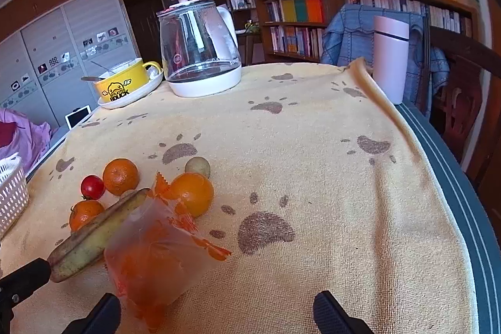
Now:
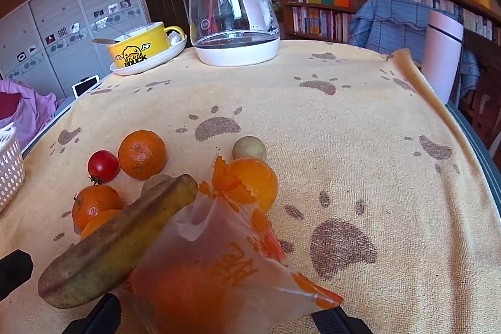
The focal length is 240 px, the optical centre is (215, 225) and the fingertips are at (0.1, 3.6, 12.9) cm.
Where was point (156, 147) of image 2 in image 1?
[129, 171]
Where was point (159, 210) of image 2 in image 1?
[124, 210]
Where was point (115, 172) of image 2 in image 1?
[102, 191]
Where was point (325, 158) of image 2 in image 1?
[260, 167]
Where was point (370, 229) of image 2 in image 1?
[290, 216]
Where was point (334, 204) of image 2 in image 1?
[261, 201]
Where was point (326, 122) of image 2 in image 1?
[268, 137]
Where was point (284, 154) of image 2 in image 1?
[227, 168]
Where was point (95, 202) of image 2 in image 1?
[85, 211]
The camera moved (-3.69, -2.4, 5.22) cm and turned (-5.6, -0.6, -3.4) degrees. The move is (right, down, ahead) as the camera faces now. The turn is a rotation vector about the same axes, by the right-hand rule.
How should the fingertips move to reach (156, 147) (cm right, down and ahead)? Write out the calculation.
In image 1: (129, 171)
Lens distortion: too large to triangulate
Depth: about 17.7 cm
Right of the camera: about -4.7 cm
Down from the camera: about -6.1 cm
Offset = (right, down, depth) - fingertips = (-4.7, -6.1, 17.7) - (0.1, 3.6, 12.9) = (-4.8, -9.7, 4.8) cm
Would closing now pinch that exact spot? no
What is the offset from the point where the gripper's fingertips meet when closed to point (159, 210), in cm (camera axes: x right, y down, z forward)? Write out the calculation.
In image 1: (124, 210)
Lens distortion: too large to triangulate
Depth: about 11.3 cm
Right of the camera = (x - centre x) * depth / focal length = (159 - 215) * 11.3 / 240 = -2.6 cm
Down from the camera = (y - centre y) * depth / focal length = (210 - 225) * 11.3 / 240 = -0.7 cm
Offset = (right, down, depth) - fingertips = (-2.6, -0.7, 11.3) - (0.1, 3.6, 12.9) = (-2.7, -4.3, -1.6) cm
Would closing now pinch that exact spot? no
